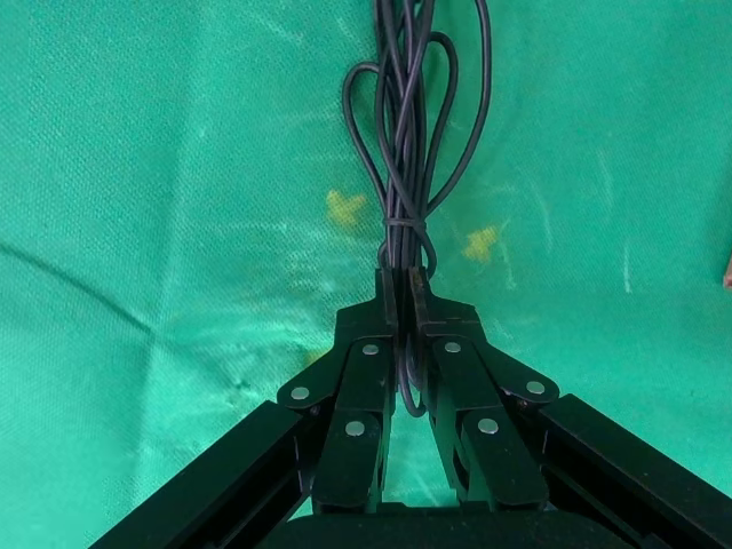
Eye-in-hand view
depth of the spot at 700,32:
20.1 centimetres.
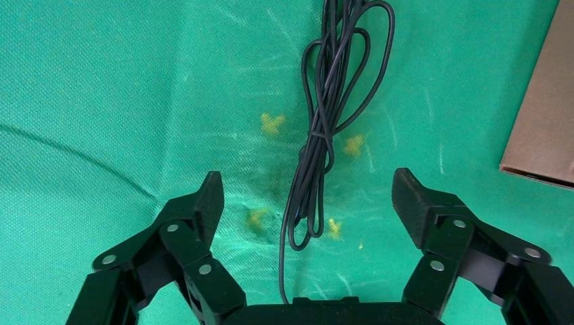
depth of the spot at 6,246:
15.2 centimetres.
